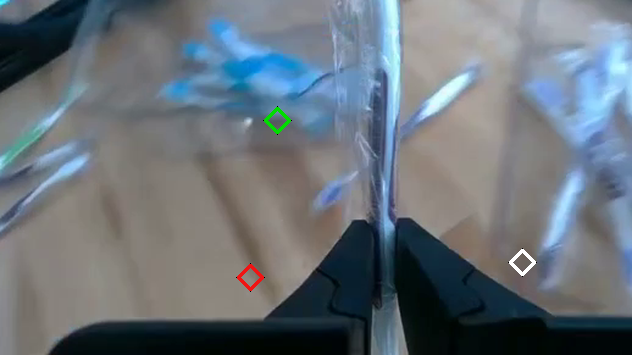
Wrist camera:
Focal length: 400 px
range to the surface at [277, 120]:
37.8 centimeters
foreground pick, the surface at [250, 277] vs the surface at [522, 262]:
the surface at [522, 262]
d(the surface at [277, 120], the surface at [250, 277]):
14.6 centimeters
